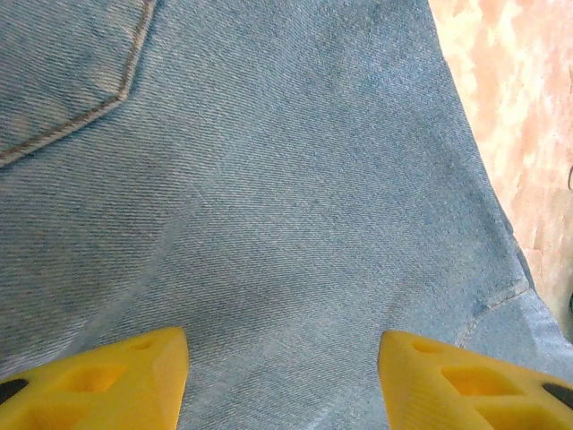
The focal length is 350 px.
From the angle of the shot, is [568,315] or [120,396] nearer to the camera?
[120,396]

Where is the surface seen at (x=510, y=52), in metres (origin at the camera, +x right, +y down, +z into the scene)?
(0.179, -0.129, 0.271)

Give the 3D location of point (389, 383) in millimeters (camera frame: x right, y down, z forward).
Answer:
(27, 42, 88)

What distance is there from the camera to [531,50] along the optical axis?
11.42 inches

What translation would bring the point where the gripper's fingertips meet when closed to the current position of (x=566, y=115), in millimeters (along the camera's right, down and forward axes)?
(292, -139, 263)

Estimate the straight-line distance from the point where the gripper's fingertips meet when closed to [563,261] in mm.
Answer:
492

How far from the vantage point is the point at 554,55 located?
1.039 ft

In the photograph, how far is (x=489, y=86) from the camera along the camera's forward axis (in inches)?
10.29

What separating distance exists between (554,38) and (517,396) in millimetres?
374

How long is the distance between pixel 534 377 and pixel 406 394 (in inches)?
0.97

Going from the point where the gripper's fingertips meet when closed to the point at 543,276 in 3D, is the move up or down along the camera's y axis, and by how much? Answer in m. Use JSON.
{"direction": "down", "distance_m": 0.033}

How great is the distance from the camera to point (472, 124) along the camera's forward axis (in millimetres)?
257

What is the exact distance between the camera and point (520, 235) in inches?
13.51

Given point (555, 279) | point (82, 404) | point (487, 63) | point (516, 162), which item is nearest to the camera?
point (82, 404)

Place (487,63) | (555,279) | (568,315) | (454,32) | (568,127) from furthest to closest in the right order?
(568,315), (555,279), (568,127), (487,63), (454,32)

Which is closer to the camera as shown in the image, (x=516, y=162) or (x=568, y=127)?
(x=516, y=162)

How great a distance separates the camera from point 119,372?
0.07 meters

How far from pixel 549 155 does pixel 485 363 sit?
1.211 ft

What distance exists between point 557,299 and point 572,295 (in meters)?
0.06

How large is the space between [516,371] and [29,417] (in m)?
0.09

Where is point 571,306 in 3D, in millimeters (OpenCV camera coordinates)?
(404, 123, 483)

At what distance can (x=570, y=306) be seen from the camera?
48.8 centimetres

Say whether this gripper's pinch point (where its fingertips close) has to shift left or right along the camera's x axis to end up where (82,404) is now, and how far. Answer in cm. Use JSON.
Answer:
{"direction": "left", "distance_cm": 3.5}

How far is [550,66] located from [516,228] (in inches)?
5.90

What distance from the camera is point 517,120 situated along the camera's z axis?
0.974 ft

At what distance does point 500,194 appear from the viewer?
0.30 meters

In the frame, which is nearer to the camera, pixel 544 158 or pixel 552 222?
pixel 544 158
